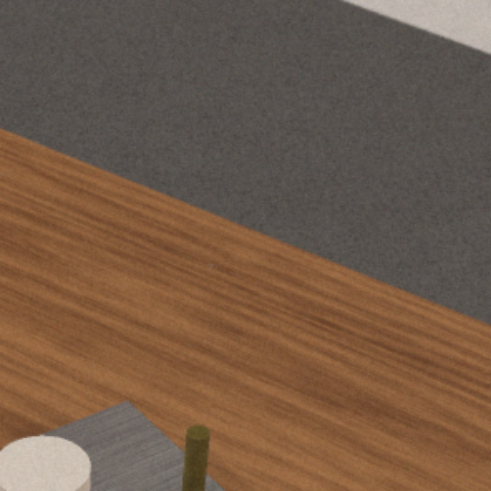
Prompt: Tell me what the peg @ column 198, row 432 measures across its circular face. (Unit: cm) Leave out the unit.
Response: 0.4

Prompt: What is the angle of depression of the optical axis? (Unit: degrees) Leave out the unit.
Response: 31

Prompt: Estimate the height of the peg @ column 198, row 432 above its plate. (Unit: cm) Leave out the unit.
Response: 2.1

